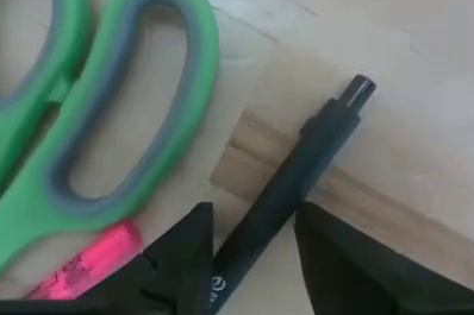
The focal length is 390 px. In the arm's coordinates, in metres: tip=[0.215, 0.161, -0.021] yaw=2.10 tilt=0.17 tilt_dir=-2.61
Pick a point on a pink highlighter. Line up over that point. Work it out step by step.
Pink highlighter: pixel (82, 275)
Spot straight below the gripper: (258, 220)
Offset right in the picture: about -0.047 m
Offset up in the picture: about -0.013 m
Picture right, in the arm's axes = (cos(yaw), sin(yaw)) = (cos(2.10), sin(2.10)) = (-0.505, 0.863)
Picture up, in the arm's axes = (-sin(yaw), cos(yaw)) = (-0.863, -0.505)
Move = offset right * picture right + offset up * picture up = -0.047 * (-0.505, 0.863) + (-0.013) * (-0.863, -0.505) = (0.035, -0.034) m
Target = tip + move = (0.215, 0.161) + (0.035, -0.034) = (0.250, 0.127) m
Length of the move = sqrt(0.035^2 + (-0.034)^2) = 0.049 m
Lined up before the move (within 0.02 m)? 0.049 >= 0.02, so no
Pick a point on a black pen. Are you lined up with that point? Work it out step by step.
Black pen: pixel (297, 181)
Spot straight below the gripper: (258, 220)
Offset right in the picture: about 0.008 m
Offset up in the picture: about 0.014 m
Picture right, in the arm's axes = (cos(yaw), sin(yaw)) = (cos(2.10), sin(2.10)) = (-0.505, 0.863)
Picture up, in the arm's axes = (-sin(yaw), cos(yaw)) = (-0.863, -0.505)
Move = offset right * picture right + offset up * picture up = 0.008 * (-0.505, 0.863) + 0.014 * (-0.863, -0.505) = (-0.016, 0.000) m
Target = tip + move = (0.215, 0.161) + (-0.016, 0.000) = (0.199, 0.161) m
Length of the move = sqrt((-0.016)^2 + 0.000^2) = 0.016 m
Lined up (within 0.02 m)? 0.016 < 0.02, so yes
